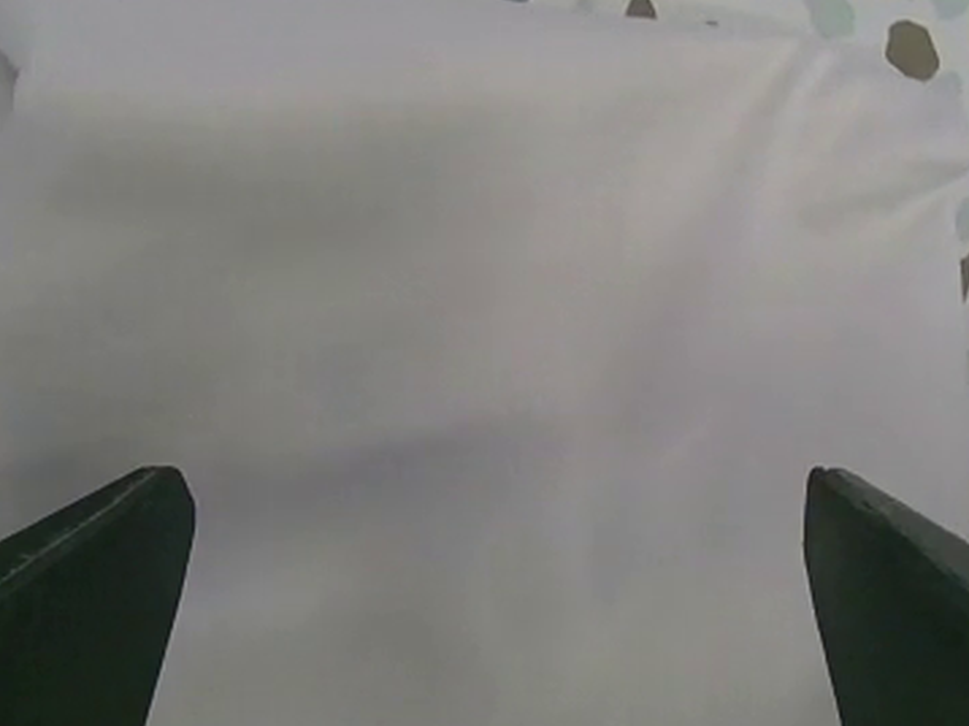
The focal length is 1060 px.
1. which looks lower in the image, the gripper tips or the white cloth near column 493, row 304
The gripper tips are lower in the image.
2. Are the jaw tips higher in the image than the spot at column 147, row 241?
No.
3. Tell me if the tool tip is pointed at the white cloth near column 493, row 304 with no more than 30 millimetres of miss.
no
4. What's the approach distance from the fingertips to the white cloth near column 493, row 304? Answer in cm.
Looks like 7.8 centimetres.
